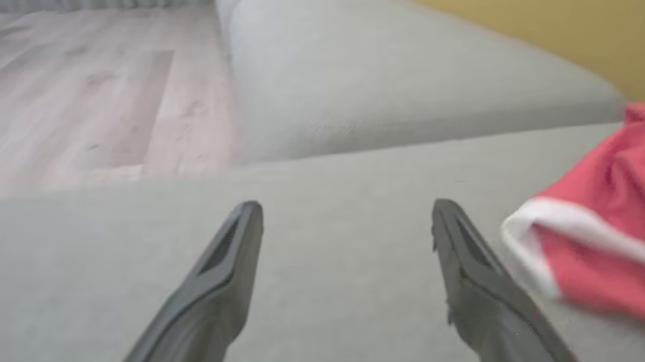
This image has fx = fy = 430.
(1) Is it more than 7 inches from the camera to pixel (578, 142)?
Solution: yes
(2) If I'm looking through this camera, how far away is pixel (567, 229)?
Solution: around 7.8 inches
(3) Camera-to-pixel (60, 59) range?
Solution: around 79.7 inches
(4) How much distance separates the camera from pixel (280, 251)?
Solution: around 9.7 inches
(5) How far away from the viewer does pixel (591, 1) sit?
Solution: around 28.5 inches
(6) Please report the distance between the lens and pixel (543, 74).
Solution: around 25.4 inches
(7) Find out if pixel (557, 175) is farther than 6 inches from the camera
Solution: yes
